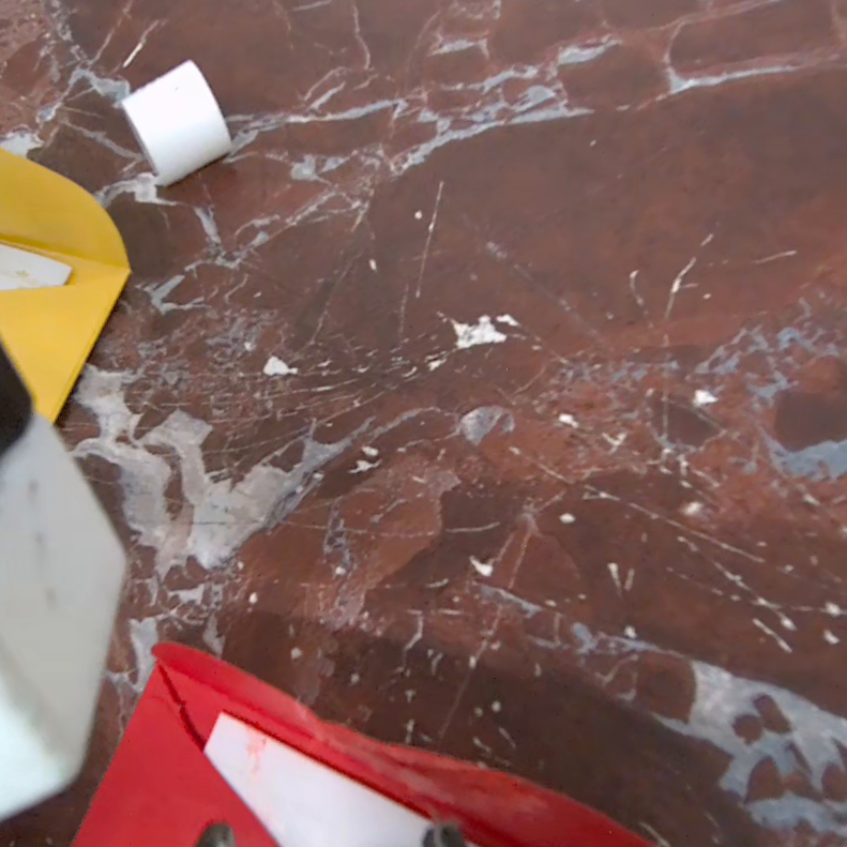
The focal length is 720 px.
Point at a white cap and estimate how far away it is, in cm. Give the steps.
Position in the image: (172, 109)
Opposite edges: (139, 142), (217, 103)
Size in the image = √((217 − 139)² + (142 − 103)²) = 87 px
Actual size ≈ 2.3 cm
Distance = focal length × actual size ÷ size in the image = 720 × 2.3 ÷ 87 = 19.0 cm
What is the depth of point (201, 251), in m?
0.200
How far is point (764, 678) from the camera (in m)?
0.139
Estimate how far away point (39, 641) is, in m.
0.060
